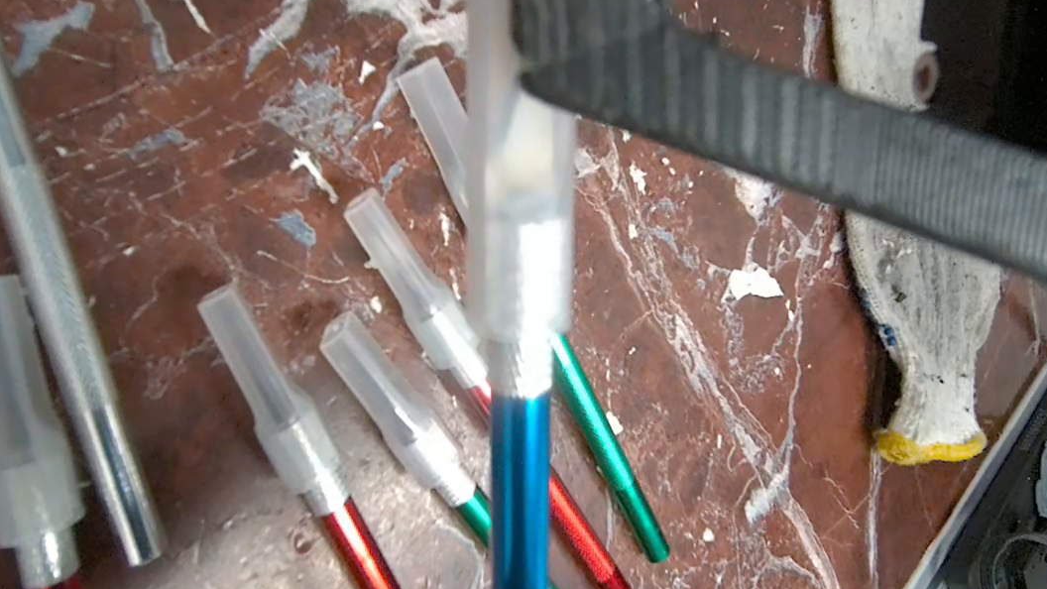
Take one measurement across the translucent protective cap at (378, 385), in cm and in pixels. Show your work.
Physical size ≈ 4.9 cm
Opposite edges: (332, 321), (462, 501)
Apparent size = √((462 - 332)² + (501 - 321)²) = 222 px
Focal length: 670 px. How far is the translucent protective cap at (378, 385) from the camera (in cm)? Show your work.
Distance = focal length × physical size / apparent size = 670 × 4.9 / 222 = 14.8 cm
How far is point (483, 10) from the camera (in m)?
0.066
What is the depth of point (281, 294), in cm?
13.9
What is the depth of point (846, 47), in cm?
24.6
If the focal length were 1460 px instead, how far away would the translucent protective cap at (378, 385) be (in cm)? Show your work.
Distance = focal length × physical size / apparent size = 1460 × 4.9 / 222 = 32.2 cm
